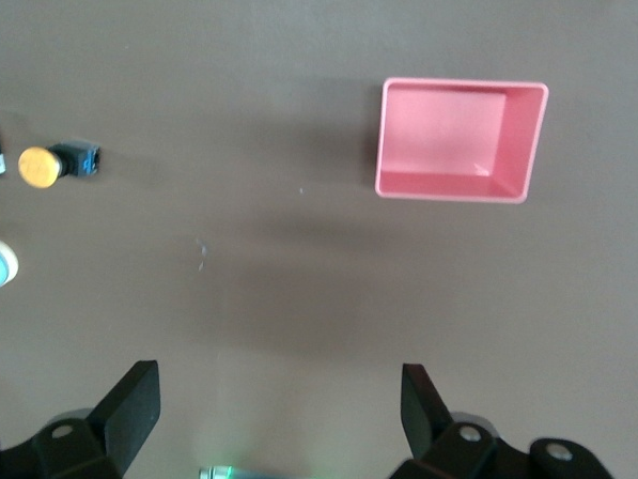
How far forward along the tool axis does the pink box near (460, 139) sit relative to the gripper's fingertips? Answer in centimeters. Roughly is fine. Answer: 30 centimeters
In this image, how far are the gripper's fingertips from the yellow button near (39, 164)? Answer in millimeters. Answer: 361 millimeters
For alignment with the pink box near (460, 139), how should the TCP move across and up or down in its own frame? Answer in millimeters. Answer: Right 174 millimeters; up 117 millimeters
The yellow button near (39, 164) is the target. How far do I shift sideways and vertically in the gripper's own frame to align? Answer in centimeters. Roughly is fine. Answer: Left 25 centimeters; up 9 centimeters
